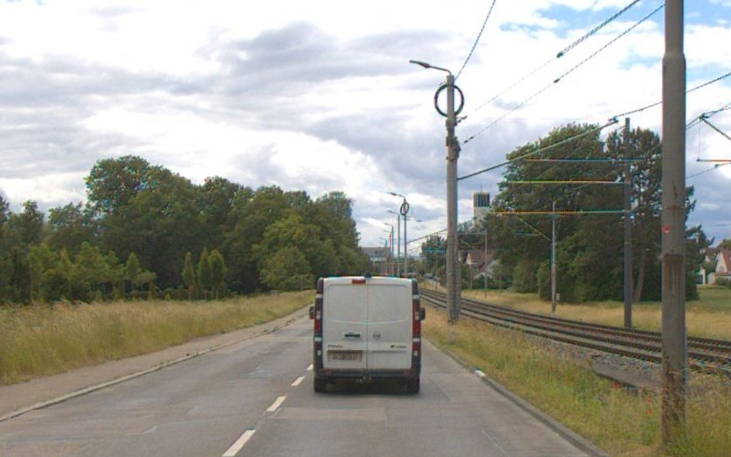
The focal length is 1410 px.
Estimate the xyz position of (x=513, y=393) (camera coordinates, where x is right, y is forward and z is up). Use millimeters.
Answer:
(2474, 23197, -2611)

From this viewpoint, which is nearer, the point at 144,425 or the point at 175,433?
the point at 175,433

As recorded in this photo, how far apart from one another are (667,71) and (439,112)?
112ft

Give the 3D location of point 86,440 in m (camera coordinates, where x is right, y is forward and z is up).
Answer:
(-3.30, 16.63, -2.40)

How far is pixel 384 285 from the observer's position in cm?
2311

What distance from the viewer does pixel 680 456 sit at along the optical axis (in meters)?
12.4

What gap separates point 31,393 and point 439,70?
24.9 meters

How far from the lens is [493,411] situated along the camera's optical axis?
19829 millimetres

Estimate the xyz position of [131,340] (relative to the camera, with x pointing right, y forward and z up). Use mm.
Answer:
(-6868, 41505, -3168)

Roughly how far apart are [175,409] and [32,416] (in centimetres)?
209

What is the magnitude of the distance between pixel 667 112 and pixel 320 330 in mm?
10783

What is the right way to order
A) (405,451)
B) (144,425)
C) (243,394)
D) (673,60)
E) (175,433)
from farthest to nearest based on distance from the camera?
(243,394) → (144,425) → (175,433) → (405,451) → (673,60)

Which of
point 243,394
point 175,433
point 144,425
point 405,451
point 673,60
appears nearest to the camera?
point 673,60

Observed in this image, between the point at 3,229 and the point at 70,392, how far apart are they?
21827 millimetres

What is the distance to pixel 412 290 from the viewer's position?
75.8 ft

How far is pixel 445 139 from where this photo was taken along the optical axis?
4685 centimetres

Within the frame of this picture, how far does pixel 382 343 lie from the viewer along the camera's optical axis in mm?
23005

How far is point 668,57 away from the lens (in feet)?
42.7

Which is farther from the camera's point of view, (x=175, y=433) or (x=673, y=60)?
(x=175, y=433)

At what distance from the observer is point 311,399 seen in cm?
2264

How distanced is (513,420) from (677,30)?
6.98 meters

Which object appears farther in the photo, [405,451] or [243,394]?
[243,394]

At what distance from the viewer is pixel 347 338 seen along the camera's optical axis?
23.1 metres
